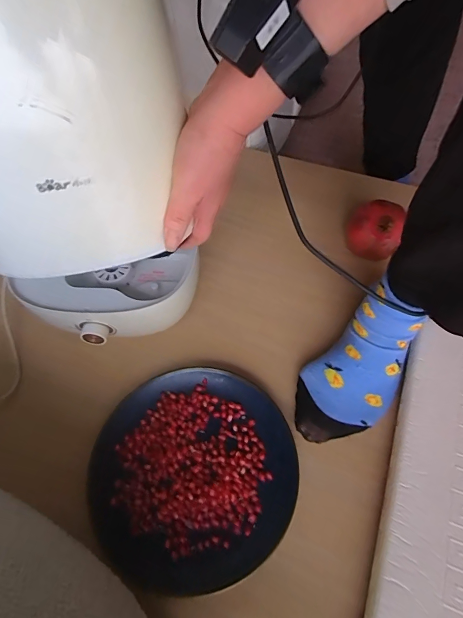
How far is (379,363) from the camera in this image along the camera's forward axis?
411 mm

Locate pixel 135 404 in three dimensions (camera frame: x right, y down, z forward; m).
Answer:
(-0.106, 0.104, 0.415)

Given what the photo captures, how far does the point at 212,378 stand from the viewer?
0.43 meters

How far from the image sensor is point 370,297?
0.40 meters

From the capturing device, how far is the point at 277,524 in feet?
1.16

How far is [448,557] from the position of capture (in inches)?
13.00

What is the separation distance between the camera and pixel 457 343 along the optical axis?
0.43m

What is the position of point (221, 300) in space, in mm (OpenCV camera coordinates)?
(-14, -12, 502)

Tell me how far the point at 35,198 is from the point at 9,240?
0.04m

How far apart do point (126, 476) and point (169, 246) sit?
23.7 cm

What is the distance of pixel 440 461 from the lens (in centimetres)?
36.7

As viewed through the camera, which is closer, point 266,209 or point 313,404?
point 313,404

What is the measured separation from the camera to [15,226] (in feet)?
0.95

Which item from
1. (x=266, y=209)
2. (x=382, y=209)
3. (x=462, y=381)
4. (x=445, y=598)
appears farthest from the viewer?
(x=266, y=209)

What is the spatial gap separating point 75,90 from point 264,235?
31.5 centimetres

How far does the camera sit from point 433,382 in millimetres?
405

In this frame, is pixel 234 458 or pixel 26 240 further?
pixel 234 458

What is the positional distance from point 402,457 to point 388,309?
147 millimetres

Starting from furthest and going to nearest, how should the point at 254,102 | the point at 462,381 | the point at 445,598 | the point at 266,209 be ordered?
the point at 266,209
the point at 462,381
the point at 445,598
the point at 254,102

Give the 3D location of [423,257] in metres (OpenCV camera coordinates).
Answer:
(0.164, -0.044, 0.322)

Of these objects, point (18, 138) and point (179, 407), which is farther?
point (179, 407)

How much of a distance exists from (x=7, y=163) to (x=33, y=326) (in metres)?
0.26

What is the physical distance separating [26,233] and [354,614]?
0.42 meters
